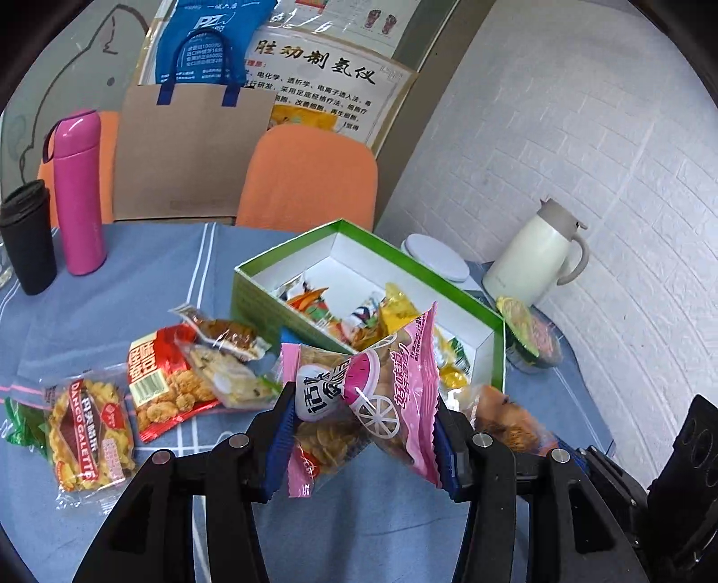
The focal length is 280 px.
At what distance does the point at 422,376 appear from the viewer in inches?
4.13

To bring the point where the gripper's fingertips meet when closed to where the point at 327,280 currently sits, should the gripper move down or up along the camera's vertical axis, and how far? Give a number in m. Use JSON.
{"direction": "up", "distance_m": 0.082}

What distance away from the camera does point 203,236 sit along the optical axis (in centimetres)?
34.3

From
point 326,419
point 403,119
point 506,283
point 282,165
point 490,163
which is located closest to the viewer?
point 326,419

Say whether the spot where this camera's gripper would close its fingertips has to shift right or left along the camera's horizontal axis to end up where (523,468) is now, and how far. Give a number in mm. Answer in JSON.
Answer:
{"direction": "right", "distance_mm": 50}

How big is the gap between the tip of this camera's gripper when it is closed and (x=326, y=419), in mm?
26

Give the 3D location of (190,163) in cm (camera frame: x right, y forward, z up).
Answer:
(-43.8, 53.5, 39.0)

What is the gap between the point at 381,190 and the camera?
109.6 cm

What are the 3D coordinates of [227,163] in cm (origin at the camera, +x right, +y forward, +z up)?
(-35.1, 59.1, 40.0)

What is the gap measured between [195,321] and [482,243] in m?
0.746

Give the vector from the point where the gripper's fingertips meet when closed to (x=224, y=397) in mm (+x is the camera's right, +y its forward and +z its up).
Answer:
(-90, 32, -20)

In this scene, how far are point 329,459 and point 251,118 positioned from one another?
76.0 cm

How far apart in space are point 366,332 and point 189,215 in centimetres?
66.6

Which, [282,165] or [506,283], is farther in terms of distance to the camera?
[282,165]

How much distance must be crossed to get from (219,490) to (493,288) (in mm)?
599

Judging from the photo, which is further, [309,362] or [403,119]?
[403,119]

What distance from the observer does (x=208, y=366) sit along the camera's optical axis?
172 millimetres

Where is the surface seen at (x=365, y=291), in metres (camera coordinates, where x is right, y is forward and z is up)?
(0.007, 0.398, 0.034)

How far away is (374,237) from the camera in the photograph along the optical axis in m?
0.379

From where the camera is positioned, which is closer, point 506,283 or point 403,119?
point 506,283

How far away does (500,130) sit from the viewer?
2.006 feet

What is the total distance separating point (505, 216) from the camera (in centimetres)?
64.6

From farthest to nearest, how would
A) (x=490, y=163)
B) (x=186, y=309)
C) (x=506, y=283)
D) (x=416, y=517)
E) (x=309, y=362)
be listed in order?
(x=490, y=163), (x=506, y=283), (x=186, y=309), (x=416, y=517), (x=309, y=362)

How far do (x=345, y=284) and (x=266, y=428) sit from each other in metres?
0.320

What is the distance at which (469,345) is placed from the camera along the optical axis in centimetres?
39.6

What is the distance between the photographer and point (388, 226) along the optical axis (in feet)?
3.740

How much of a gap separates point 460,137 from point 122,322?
1.005 metres
